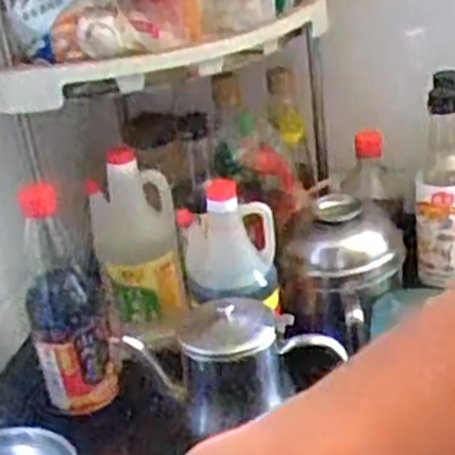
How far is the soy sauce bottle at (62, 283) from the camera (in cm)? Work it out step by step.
Edges: (32, 182), (90, 414)
True span ≈ 22.0 cm
Apparent span = √((90 - 32)² + (414 - 182)²) = 239 px
Focal length ≈ 860 px
Distance from the camera = focal length × true span / apparent span = 860 × 22.0 / 239 = 79.2 cm
